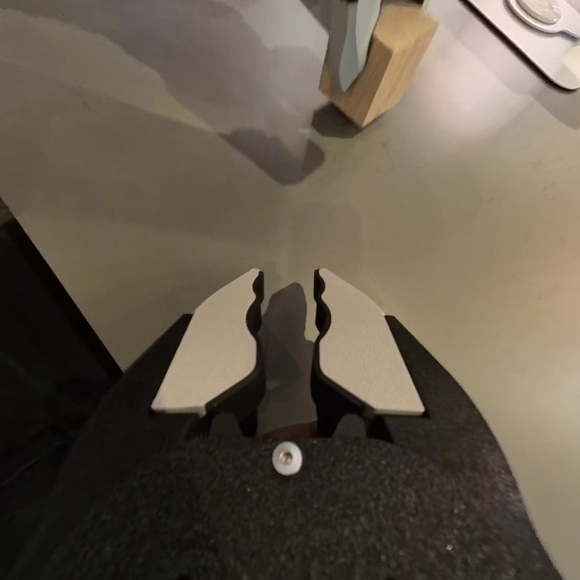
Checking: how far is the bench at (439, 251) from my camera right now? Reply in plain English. Roughly 0.189 m from the viewpoint.
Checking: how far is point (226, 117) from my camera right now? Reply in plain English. Roughly 0.188 m from the viewpoint.
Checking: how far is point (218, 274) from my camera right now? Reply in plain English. Roughly 0.154 m from the viewpoint.
